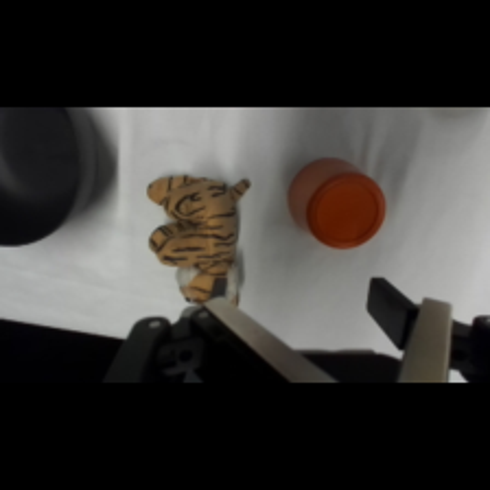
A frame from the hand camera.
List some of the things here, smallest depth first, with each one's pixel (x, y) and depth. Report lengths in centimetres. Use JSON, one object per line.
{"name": "orange plastic cup", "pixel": [335, 202], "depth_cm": 19.4}
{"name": "tiger plush toy", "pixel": [202, 237], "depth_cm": 23.3}
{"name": "black bowl", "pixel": [47, 156], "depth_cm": 28.3}

